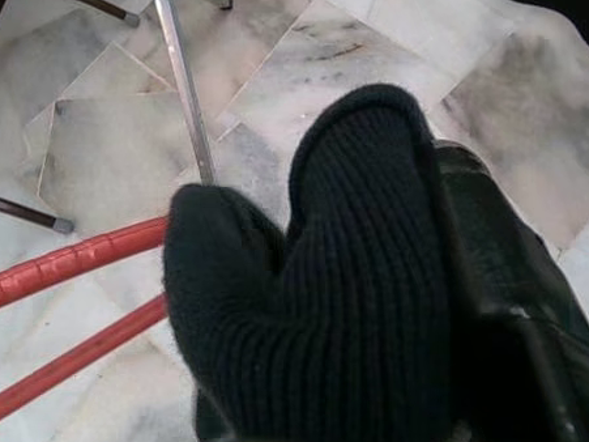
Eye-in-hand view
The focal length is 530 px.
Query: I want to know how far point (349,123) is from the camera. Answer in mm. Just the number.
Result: 68
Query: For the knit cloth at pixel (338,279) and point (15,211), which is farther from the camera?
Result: point (15,211)
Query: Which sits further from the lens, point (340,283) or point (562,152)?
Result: point (562,152)
